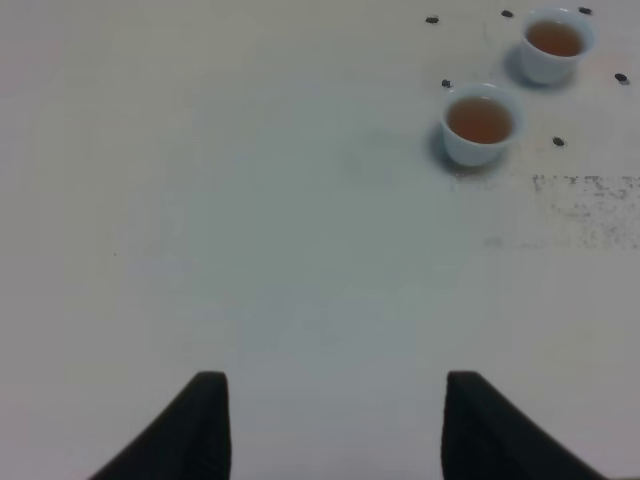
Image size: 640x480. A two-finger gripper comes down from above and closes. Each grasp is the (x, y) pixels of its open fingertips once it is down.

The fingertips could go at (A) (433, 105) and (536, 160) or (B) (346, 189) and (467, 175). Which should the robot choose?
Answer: A

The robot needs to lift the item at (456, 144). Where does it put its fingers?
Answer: [[416, 128], [530, 160]]

